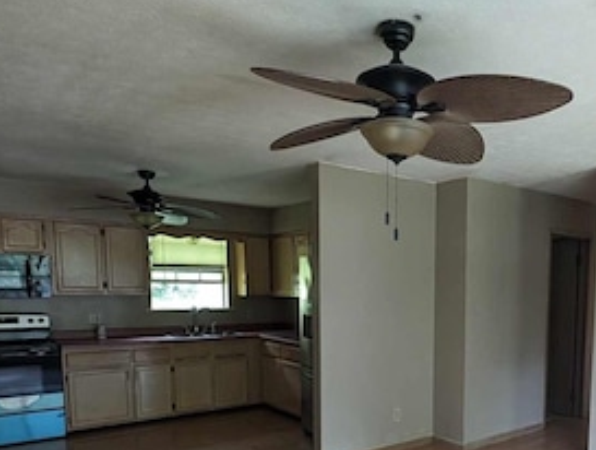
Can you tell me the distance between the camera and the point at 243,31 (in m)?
2.26

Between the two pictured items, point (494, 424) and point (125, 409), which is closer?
point (494, 424)

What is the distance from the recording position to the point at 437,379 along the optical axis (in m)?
4.69

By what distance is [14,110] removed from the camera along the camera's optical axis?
11.7 feet

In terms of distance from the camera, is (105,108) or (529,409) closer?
(105,108)

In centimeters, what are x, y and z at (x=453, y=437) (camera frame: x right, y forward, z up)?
(140, 444, -192)

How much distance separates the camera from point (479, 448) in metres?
4.34

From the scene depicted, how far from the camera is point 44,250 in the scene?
5.98m

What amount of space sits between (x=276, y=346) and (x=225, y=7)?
14.6 feet

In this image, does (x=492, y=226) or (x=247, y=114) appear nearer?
(x=247, y=114)

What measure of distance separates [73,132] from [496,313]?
3.45m

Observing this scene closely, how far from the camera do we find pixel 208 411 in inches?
242

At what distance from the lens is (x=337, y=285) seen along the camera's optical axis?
436cm

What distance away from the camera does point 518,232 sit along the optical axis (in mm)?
4818

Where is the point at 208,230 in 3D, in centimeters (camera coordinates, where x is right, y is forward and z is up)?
(-93, 684, -15)

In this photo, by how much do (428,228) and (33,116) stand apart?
2912mm

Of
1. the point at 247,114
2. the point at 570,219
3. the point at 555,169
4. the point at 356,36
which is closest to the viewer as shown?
the point at 356,36

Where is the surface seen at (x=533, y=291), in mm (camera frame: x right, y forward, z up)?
(2300, 4852, -628)

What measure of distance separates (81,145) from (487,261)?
10.5ft

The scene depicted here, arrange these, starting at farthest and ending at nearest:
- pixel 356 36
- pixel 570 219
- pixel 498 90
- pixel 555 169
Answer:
pixel 570 219, pixel 555 169, pixel 356 36, pixel 498 90

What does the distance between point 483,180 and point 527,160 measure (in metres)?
0.78

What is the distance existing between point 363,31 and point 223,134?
172cm

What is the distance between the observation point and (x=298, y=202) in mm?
6625
